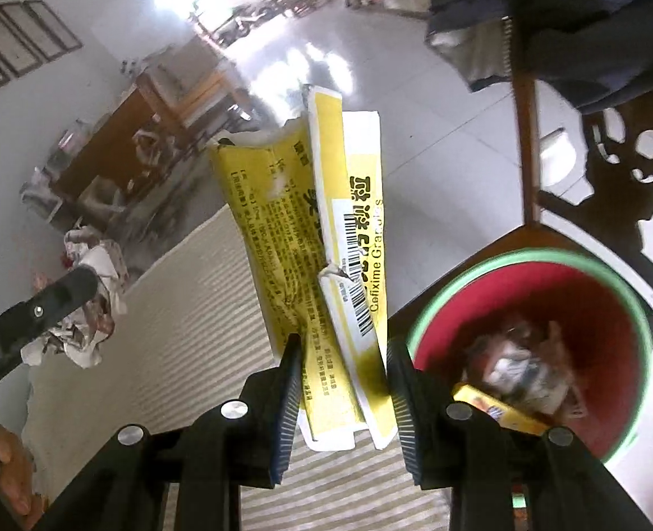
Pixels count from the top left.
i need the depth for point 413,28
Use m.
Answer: roughly 2.13 m
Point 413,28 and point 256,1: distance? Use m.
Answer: roughly 3.28 m
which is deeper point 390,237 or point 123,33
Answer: point 123,33
